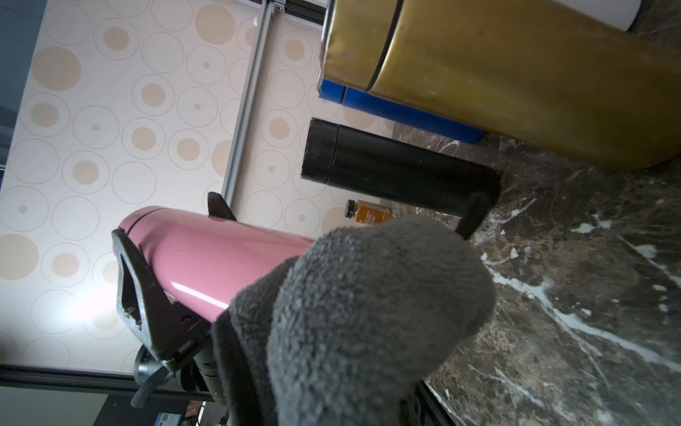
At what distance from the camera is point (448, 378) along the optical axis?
0.292 metres

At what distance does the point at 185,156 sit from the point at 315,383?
754 mm

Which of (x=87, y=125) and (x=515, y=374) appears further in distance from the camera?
(x=87, y=125)

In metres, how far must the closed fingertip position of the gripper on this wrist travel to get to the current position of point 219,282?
0.082

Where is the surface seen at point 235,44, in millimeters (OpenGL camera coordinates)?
(-294, 441, -674)

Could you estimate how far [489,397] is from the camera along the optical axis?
0.771 feet

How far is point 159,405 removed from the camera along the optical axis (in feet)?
2.499

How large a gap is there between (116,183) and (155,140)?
0.145m

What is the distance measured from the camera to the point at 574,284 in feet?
0.602

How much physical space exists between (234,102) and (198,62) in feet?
0.451

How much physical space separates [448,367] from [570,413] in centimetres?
13.8

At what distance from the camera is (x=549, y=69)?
11.6cm

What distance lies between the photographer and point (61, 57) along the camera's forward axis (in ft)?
1.986

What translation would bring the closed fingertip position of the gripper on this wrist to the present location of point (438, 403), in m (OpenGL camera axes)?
(0.127, -0.178, -0.209)

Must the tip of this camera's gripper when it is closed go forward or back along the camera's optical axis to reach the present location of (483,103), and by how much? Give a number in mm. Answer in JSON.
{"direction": "forward", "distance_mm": 32}

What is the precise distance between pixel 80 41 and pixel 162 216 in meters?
0.788

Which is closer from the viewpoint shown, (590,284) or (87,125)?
(590,284)

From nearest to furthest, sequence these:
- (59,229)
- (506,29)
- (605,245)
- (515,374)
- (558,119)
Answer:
1. (506,29)
2. (558,119)
3. (605,245)
4. (515,374)
5. (59,229)

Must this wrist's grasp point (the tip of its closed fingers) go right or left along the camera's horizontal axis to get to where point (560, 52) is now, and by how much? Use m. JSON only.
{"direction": "right", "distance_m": 0.105}

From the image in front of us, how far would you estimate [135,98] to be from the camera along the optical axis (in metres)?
0.633

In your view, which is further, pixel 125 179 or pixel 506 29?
pixel 125 179

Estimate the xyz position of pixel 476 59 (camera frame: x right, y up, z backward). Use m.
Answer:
(0.065, 0.067, -0.112)

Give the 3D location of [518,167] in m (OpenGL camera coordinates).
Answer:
(0.191, 0.044, -0.252)

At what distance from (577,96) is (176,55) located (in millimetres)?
846

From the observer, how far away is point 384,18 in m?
0.104

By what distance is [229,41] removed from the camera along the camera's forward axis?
0.671 meters

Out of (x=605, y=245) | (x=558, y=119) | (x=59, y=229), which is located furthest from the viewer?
(x=59, y=229)
